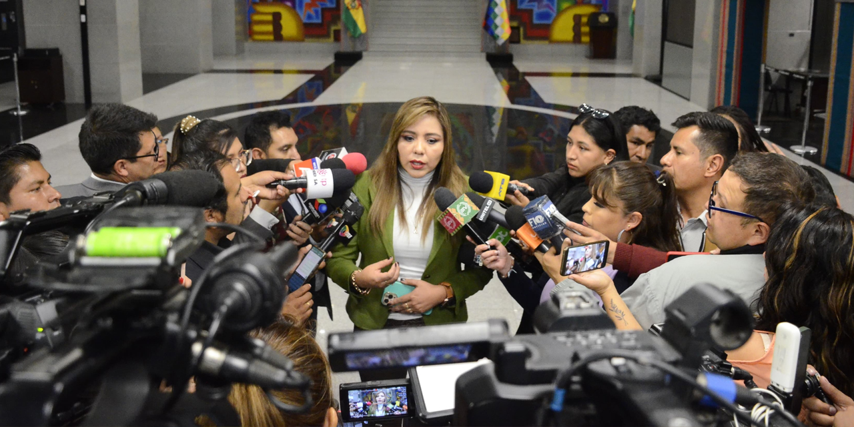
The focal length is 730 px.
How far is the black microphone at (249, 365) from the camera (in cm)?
65.6
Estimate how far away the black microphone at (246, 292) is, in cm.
65.8
